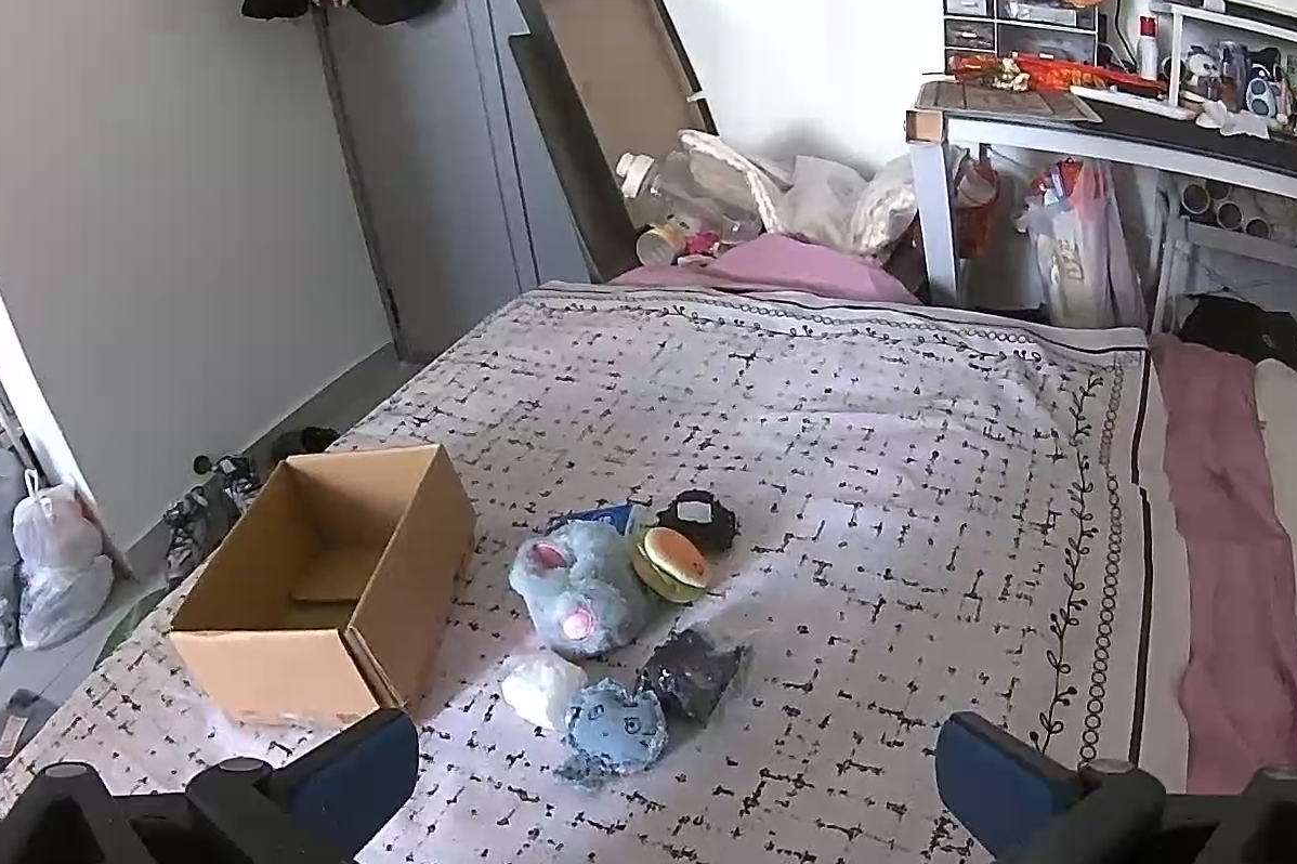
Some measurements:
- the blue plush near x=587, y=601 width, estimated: 70 millimetres
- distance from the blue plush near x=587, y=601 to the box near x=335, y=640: 153 millimetres
